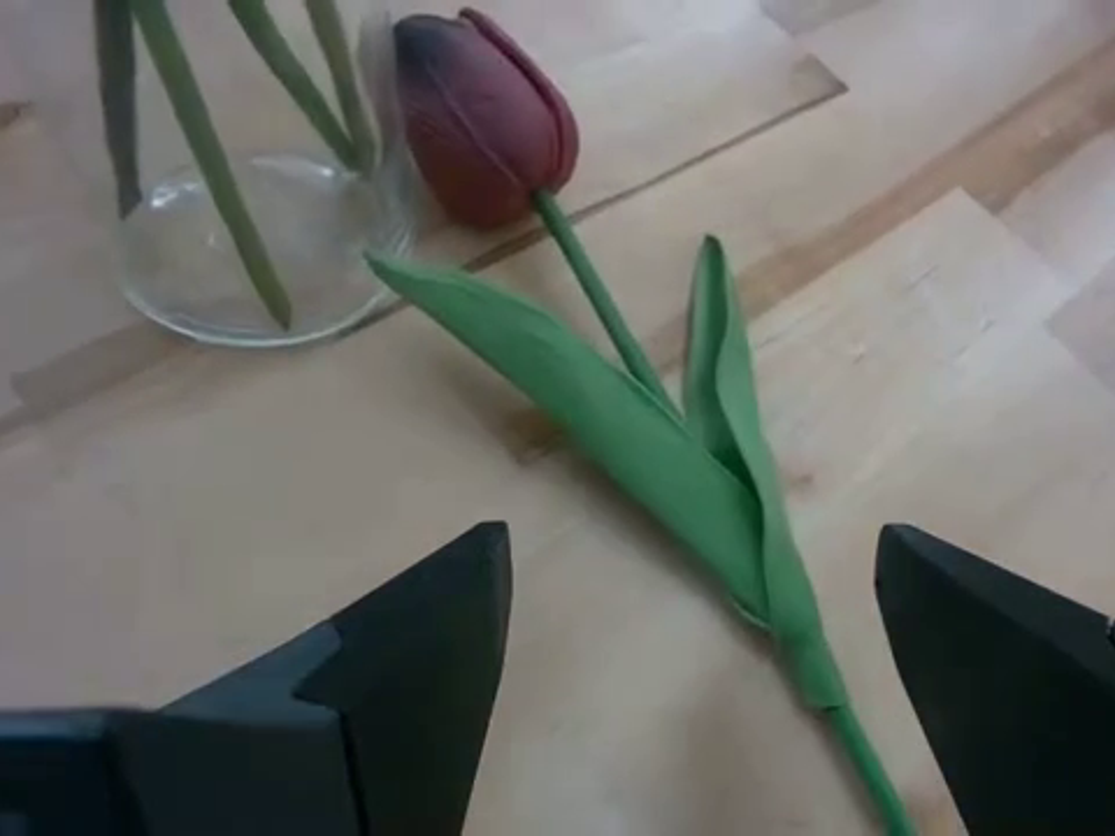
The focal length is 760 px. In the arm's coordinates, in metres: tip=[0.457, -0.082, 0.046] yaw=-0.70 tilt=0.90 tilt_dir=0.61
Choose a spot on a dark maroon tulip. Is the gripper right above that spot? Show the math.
Dark maroon tulip: pixel (482, 117)
Where the gripper would land: (609, 632)
Offset right in the picture ≈ -0.038 m
Offset up in the picture ≈ 0.104 m
Picture right, in the arm's axes = (cos(yaw), sin(yaw)) = (cos(-0.70), sin(-0.70)) = (0.765, -0.644)
Picture up, in the arm's axes = (-sin(yaw), cos(yaw)) = (0.644, 0.765)
Move = offset right · picture right + offset up · picture up = -0.038 · (0.765, -0.644) + 0.104 · (0.644, 0.765) = (0.038, 0.104) m
New position = tip + move = (0.457, -0.082) + (0.038, 0.104) = (0.495, 0.022) m
Distance to move = √(0.038² + 0.104²) = 0.111 m
Lined up (within 0.02 m)? 0.111 ≥ 0.02, so no
